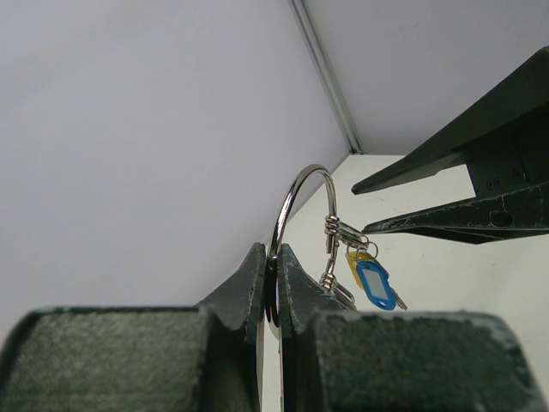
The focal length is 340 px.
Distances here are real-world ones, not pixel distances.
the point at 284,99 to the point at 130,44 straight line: 14 inches.
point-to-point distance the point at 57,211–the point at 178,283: 11 inches.
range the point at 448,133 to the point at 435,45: 23 inches.
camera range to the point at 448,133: 7 inches.
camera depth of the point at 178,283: 28 inches.
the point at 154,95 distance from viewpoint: 25 inches.
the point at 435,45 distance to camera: 26 inches.
